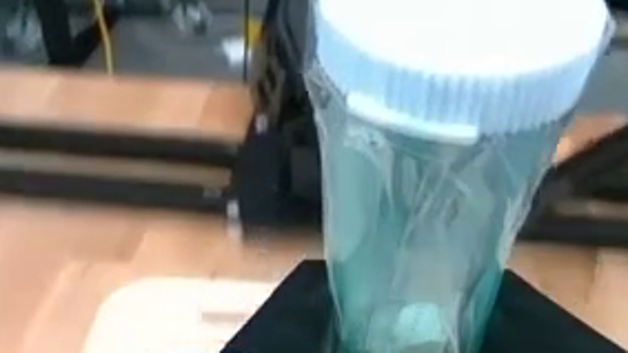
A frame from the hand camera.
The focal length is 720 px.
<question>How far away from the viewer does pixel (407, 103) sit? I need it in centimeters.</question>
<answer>6.4 cm</answer>
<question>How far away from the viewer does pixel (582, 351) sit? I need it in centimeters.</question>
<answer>7.2 cm</answer>
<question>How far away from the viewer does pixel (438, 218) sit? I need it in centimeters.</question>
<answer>7.4 cm</answer>
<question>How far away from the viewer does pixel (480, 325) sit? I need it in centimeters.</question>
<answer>8.8 cm</answer>
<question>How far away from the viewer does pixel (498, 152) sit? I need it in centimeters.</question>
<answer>6.7 cm</answer>
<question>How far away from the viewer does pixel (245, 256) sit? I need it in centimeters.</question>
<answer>52.5 cm</answer>
